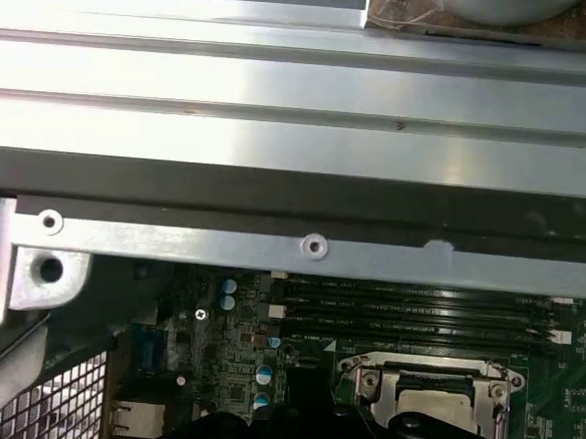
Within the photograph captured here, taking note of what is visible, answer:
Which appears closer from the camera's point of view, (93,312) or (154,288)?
(93,312)

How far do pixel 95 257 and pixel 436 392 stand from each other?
19.5 cm

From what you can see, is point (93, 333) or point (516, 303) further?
point (516, 303)

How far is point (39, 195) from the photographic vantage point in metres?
0.074

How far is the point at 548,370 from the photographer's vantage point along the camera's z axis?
220 millimetres

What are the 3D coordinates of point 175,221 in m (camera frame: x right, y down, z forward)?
(-0.022, 0.000, 0.074)

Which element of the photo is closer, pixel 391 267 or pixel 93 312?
pixel 391 267

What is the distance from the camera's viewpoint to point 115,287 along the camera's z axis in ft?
0.397

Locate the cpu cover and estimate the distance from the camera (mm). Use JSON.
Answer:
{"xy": [382, 386], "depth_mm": 210}

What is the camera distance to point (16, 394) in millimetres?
86

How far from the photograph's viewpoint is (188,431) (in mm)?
101

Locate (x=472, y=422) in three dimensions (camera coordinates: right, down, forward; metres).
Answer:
(0.095, 0.108, 0.209)

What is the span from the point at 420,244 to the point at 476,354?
177 mm

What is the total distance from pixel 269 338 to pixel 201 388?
0.048 meters

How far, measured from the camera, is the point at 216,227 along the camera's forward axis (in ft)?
0.242

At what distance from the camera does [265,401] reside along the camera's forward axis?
0.207m

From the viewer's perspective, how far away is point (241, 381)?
0.215 m

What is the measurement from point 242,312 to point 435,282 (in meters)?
0.158
